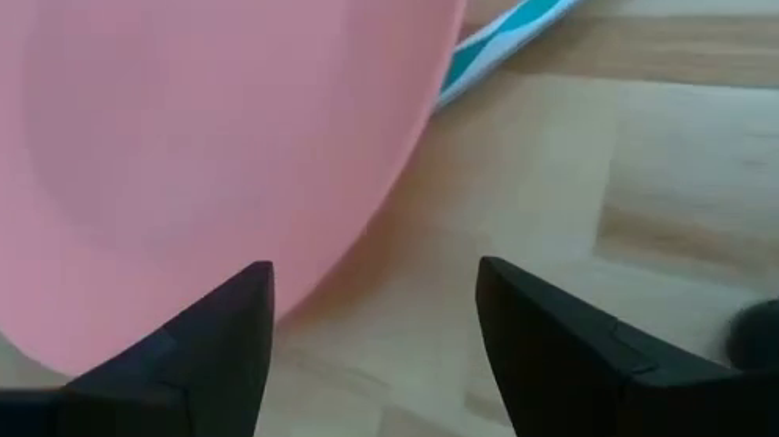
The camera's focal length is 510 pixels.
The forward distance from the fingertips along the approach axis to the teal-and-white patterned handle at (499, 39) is 0.038 m.
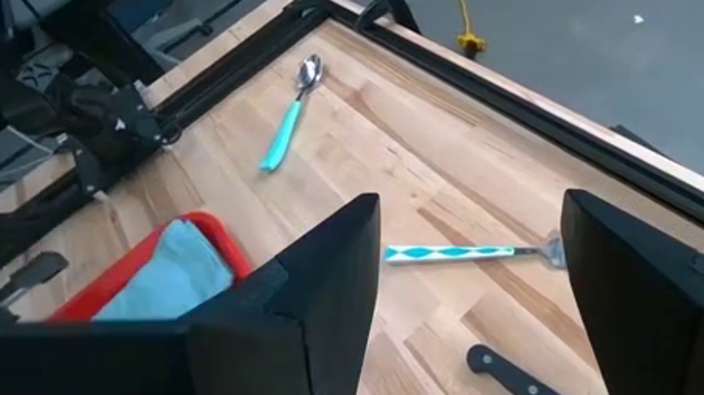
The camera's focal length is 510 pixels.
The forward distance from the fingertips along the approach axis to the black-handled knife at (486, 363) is 0.200 m.
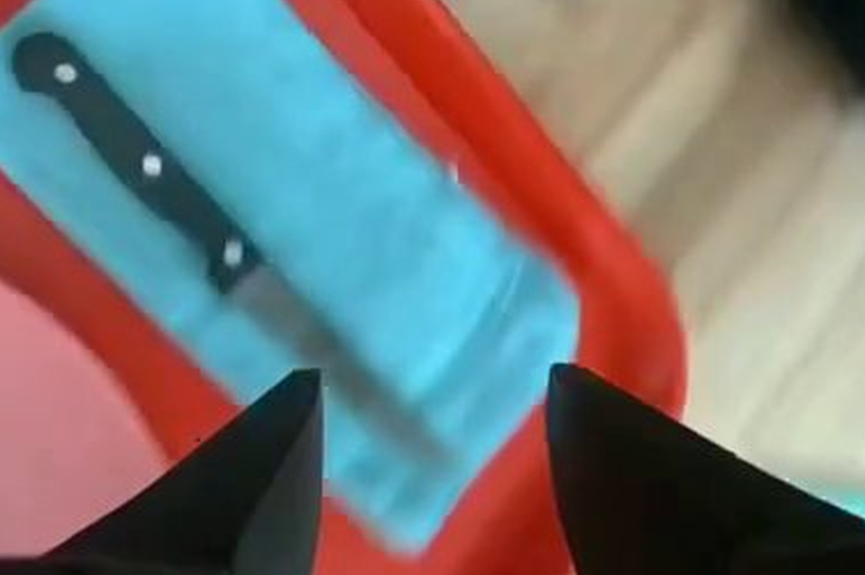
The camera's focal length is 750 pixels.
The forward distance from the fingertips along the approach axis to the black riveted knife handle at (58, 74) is 0.159 m.
